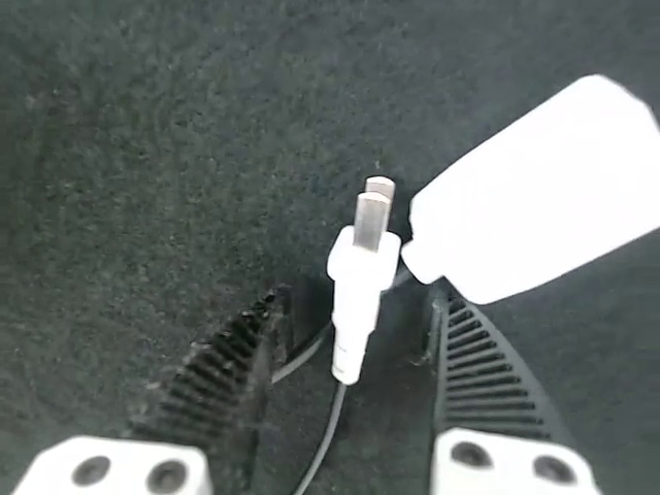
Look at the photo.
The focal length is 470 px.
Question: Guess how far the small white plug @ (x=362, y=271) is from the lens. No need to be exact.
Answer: 10 cm

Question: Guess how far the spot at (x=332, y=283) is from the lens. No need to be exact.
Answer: 13 cm

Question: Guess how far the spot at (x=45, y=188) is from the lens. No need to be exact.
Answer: 12 cm

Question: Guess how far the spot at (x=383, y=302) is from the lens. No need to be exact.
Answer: 13 cm

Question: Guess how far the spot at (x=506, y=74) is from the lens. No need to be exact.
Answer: 10 cm

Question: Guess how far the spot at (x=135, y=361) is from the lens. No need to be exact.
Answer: 14 cm

